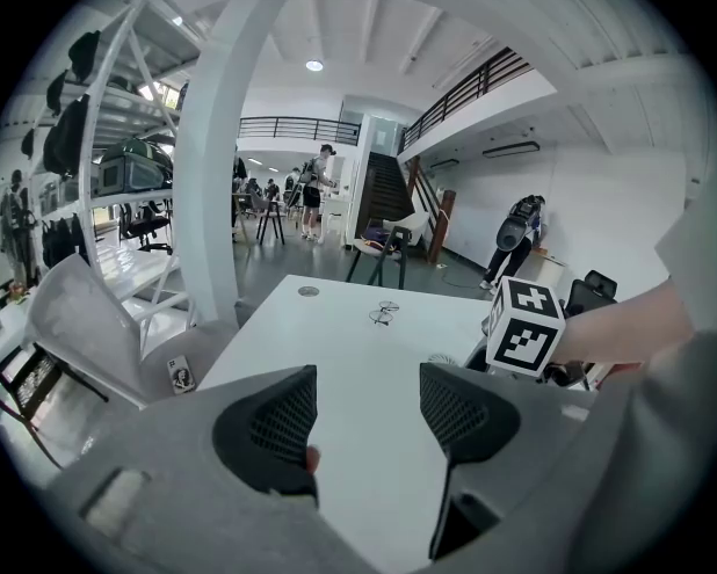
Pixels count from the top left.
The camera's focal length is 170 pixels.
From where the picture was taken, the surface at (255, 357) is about 25.5 centimetres away.
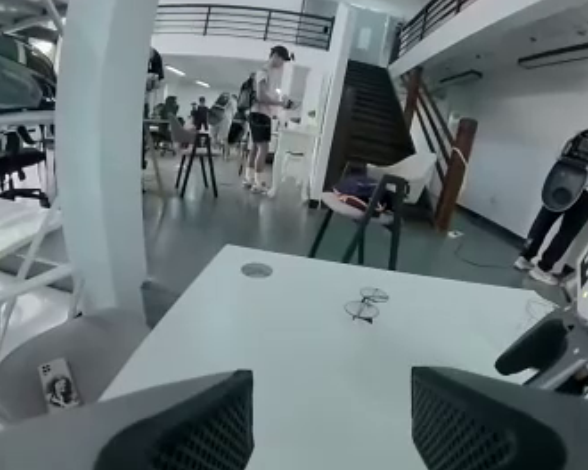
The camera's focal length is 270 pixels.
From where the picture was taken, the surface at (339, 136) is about 256.1 centimetres away.
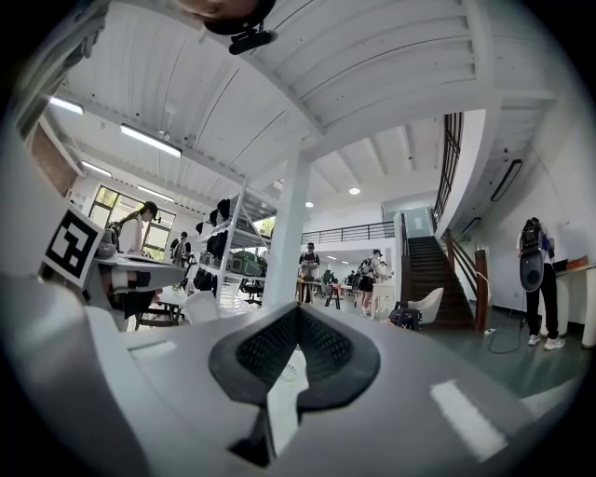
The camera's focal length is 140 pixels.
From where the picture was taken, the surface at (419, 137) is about 377.2 centimetres away.
